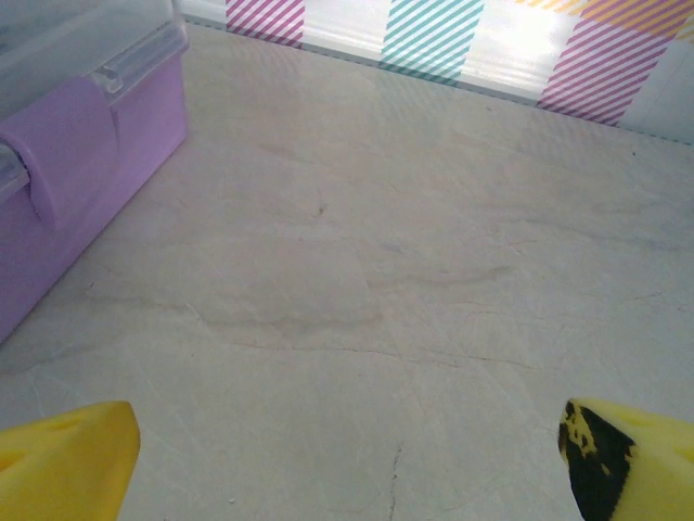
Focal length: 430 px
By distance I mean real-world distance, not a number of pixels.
**Question:** Let me check the distance from pixel <48, 153> to pixel <124, 319>.
**Answer:** 81 mm or so.

**Question:** Distance between pixel <278, 49> and pixel <413, 338> please
**Answer:** They're about 352 mm apart.

**Question:** Depth comparison between pixel <278, 49> and pixel <48, 153>: which is farther?
**Answer:** That's pixel <278, 49>.

